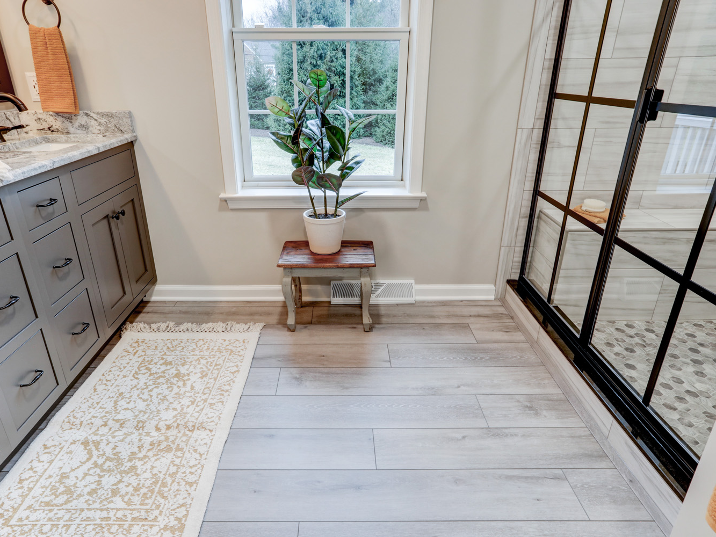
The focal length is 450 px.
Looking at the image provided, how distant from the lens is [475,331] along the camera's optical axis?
2386mm

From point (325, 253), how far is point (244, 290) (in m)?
0.64

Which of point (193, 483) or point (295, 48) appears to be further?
point (295, 48)

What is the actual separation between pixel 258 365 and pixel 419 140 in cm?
139

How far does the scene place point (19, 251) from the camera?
1490 mm

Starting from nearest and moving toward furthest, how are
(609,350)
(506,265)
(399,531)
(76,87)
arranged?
1. (399,531)
2. (609,350)
3. (76,87)
4. (506,265)

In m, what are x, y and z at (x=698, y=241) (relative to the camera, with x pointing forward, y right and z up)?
(1.34, 0.99, 0.08)

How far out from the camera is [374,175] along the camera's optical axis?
8.36 ft

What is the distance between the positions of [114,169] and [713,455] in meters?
2.42

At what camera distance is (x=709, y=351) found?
4.82 ft

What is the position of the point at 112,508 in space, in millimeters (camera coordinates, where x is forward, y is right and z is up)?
(1373, -762, -746)

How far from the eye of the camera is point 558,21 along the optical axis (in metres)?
2.14

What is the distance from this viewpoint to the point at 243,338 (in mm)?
2277

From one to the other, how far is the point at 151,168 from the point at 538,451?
2.24m

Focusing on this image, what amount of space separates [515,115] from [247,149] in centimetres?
143

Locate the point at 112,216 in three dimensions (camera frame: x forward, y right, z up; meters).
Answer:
(2.10, -1.17, 0.25)

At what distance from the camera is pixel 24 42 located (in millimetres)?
2098

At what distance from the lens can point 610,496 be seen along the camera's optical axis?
4.79 ft

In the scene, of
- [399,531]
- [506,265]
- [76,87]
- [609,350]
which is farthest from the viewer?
[506,265]

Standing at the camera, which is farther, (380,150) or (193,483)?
(380,150)

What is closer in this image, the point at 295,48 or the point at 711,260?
the point at 711,260

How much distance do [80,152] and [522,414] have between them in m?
2.07

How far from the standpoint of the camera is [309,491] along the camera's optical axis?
4.78 feet
